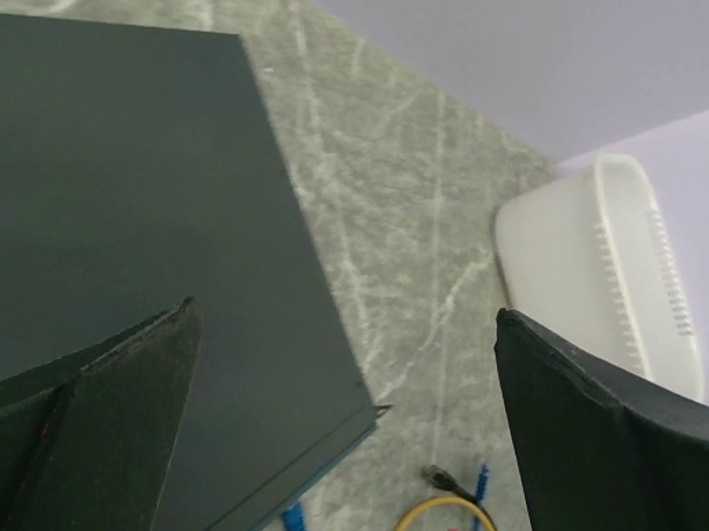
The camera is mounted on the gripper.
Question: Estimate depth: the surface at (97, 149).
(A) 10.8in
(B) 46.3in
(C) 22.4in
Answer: A

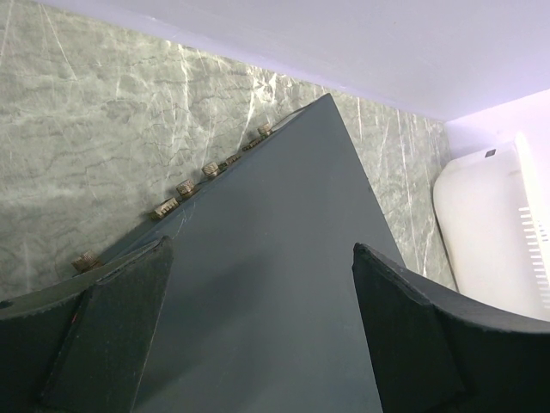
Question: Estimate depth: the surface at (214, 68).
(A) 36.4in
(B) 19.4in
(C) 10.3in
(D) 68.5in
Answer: C

